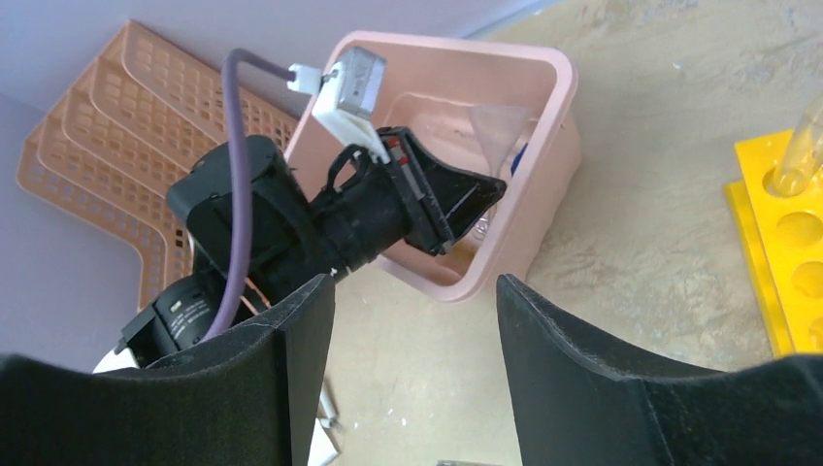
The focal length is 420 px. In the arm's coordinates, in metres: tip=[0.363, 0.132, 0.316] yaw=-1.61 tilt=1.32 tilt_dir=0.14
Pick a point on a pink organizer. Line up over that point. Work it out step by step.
Pink organizer: pixel (449, 75)
Spot straight below the gripper: (603, 353)
Offset right in the image ≈ -0.082 m
Offset up in the image ≈ 0.269 m
Image right, in the arm's axes = (cos(yaw), sin(yaw)) = (cos(-1.61), sin(-1.61)) = (-0.039, -0.999)
Image up, in the arm's axes = (-sin(yaw), cos(yaw)) = (0.999, -0.039)
Move = offset right × image right + offset up × image up = -0.082 × (-0.039, -0.999) + 0.269 × (0.999, -0.039) = (0.272, 0.071) m
Goal = tip + move = (0.363, 0.132) + (0.272, 0.071) = (0.635, 0.203) m
Length of the move = √(0.272² + 0.071²) = 0.281 m
Lined up before the move (within 0.02 m)? 0.281 ≥ 0.02, so no
